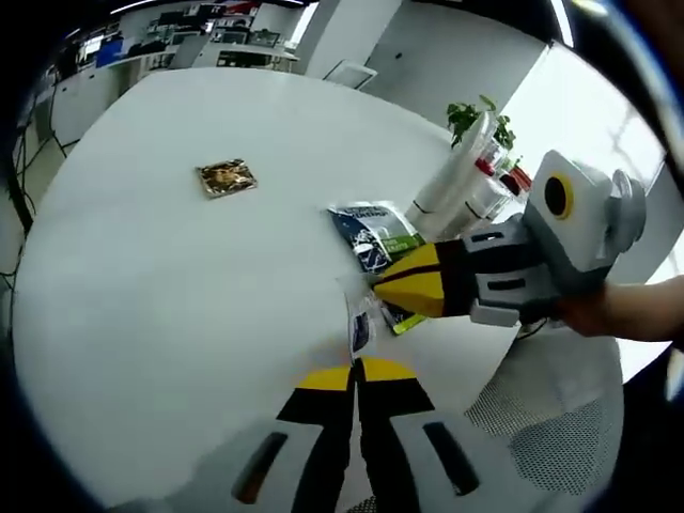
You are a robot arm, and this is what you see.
Tell me: point <406, 84> or point <343, 218>, which is nearer the camera? Tell me briefly.
Looks like point <343, 218>.

Which is nearest the camera out of point <294, 202> and point <371, 150>? Answer in a sentence.
I'd say point <294, 202>.

Judge whether point <165, 201> lies more than 40 centimetres away from the camera. True or false?
False.

Is point <198, 310> more remote from the camera than point <195, 375>? True or false?
True.

Now find how far point <165, 201> is from point <343, 218>. Answer in a sentence.
The distance is about 19.8 centimetres.

